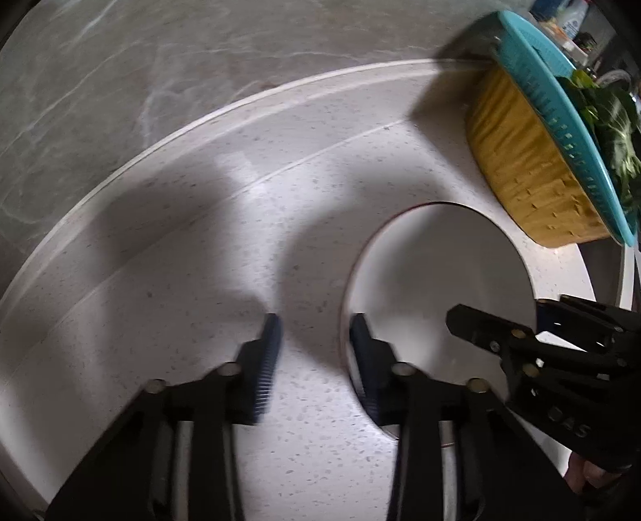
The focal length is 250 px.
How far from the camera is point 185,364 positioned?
0.454ft

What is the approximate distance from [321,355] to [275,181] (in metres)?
0.13

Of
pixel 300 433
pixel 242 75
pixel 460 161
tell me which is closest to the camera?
pixel 242 75

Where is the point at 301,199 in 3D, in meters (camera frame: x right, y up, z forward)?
(-0.014, 0.044, 0.179)

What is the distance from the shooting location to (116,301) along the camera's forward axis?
5.56 inches

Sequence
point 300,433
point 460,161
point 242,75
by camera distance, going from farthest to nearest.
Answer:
point 460,161 → point 300,433 → point 242,75

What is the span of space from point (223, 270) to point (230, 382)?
0.10 m

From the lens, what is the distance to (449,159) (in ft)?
0.70

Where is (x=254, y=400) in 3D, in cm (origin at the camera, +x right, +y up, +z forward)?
(-2.0, -4.4, 6.8)

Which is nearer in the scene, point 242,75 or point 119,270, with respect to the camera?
point 242,75

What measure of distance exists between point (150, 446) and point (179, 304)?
0.12 metres

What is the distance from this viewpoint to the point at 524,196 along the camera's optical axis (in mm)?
183

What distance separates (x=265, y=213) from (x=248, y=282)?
0.05 m

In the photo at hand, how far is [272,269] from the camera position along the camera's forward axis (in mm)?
163

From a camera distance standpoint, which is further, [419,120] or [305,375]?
[419,120]

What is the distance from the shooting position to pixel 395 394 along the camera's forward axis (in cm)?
6.9

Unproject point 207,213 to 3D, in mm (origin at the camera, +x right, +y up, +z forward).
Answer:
(-82, 34, 169)

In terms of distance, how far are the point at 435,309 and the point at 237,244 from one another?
0.452 feet

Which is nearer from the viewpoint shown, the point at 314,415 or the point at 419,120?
the point at 314,415

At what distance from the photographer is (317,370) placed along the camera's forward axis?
0.484 feet

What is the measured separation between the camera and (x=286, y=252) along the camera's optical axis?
0.17m

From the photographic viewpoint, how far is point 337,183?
0.611 ft

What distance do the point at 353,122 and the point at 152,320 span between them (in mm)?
215
